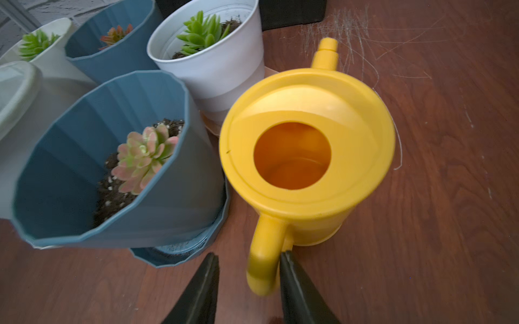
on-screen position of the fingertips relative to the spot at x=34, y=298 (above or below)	Above.
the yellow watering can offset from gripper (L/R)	0.038 meters right.
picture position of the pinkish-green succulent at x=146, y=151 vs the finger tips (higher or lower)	Higher.
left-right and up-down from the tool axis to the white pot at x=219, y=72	0.032 meters left / 0.079 meters up.
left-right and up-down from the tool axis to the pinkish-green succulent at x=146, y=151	0.088 meters left / 0.025 meters up.
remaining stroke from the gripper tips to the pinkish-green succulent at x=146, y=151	0.076 meters.
